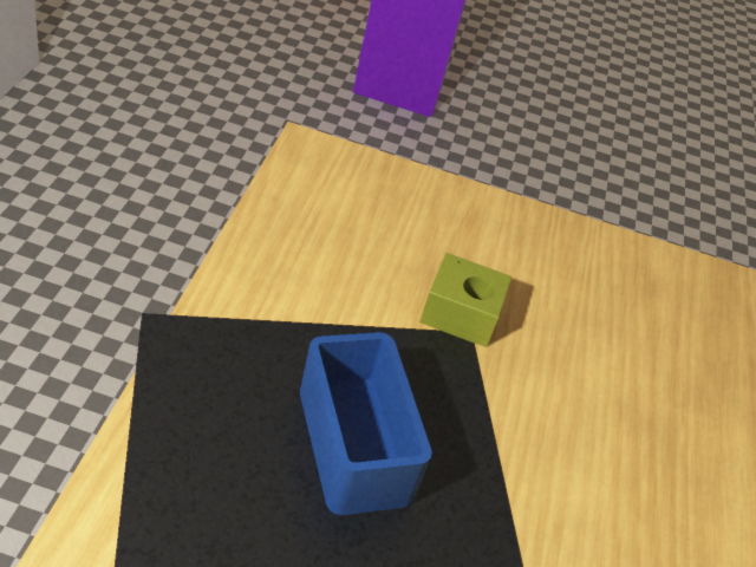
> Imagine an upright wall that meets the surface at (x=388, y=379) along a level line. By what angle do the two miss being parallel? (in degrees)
0
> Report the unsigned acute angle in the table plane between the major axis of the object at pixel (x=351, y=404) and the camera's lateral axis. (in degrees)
76
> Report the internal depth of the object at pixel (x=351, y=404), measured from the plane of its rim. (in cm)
5.7
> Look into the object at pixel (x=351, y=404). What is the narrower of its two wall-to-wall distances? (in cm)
6.1
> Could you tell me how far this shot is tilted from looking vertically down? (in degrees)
46
